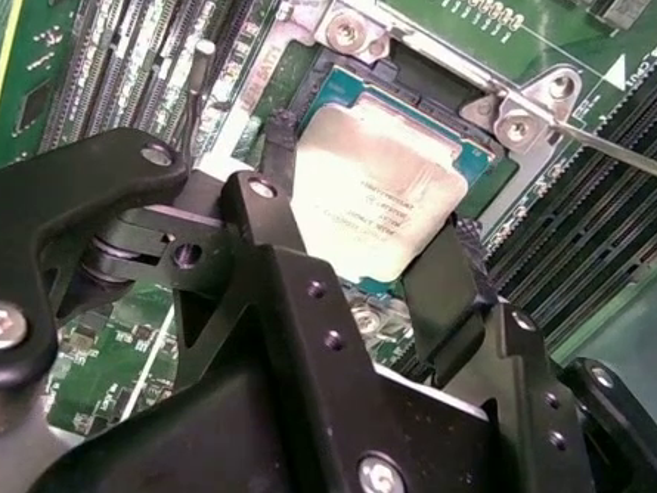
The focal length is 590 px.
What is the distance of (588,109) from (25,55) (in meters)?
0.125

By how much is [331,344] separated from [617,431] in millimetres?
59

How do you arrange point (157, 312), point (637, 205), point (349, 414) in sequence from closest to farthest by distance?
point (349, 414) → point (637, 205) → point (157, 312)

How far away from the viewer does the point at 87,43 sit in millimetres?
131

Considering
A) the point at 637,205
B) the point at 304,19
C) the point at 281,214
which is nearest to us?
the point at 281,214

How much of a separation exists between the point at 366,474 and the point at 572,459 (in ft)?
0.124

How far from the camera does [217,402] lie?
0.224ft

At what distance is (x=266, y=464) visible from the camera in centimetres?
6.4

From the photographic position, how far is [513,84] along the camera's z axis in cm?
13.8

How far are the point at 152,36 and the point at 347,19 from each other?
0.044 metres

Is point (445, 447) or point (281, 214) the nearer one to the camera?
point (445, 447)

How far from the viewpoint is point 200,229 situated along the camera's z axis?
0.340 feet

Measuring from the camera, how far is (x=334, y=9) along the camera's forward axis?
0.124 metres

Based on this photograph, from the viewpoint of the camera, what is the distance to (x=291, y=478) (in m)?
0.064

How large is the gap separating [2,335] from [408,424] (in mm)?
52

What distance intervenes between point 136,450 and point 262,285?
0.107ft

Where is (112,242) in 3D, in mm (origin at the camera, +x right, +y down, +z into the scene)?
(-37, -1, 100)

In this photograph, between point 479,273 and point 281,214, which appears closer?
point 281,214

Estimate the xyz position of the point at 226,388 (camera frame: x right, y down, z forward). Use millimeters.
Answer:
(-12, 17, 71)

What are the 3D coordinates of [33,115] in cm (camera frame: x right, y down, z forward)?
(-6.6, -2.9, 12.8)

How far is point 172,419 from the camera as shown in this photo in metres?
0.064

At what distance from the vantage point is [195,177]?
0.115m
